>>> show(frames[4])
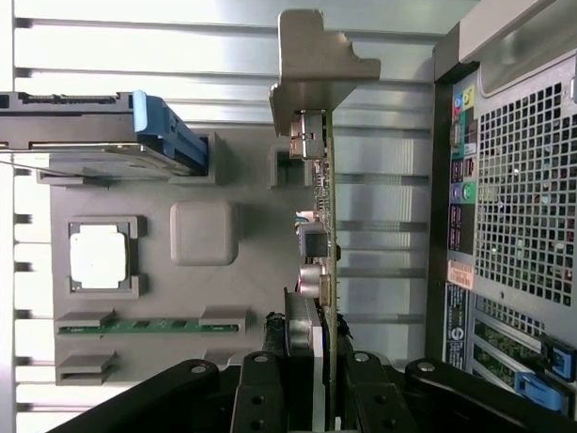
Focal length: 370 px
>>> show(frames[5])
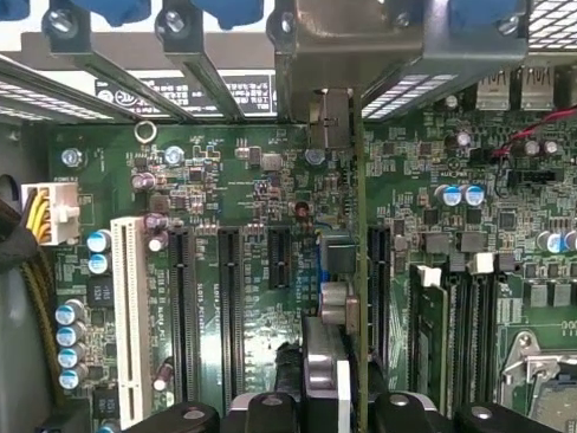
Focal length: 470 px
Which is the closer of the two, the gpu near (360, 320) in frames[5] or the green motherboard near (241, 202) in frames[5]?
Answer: The gpu
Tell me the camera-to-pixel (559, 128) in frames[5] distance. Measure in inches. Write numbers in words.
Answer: Eight inches
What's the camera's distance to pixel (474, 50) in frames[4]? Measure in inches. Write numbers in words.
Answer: Nine inches
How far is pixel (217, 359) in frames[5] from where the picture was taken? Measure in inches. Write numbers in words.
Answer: Eight inches
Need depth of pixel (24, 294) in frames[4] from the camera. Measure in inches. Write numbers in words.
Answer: Twelve inches
